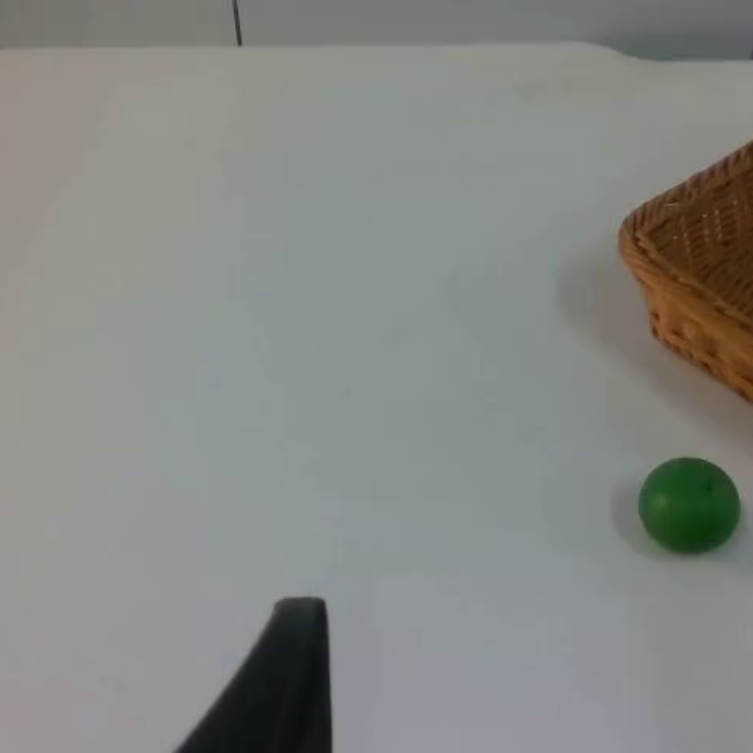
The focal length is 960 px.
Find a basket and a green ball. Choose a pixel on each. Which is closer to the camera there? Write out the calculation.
Basket: at (734, 254), depth ≈ 55.6 cm
Green ball: at (689, 502), depth ≈ 42.4 cm
Compare the depths: 42.4 < 55.6
Closer: green ball
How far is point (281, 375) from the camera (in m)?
0.52
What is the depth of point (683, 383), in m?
0.52
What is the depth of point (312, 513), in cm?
46.6
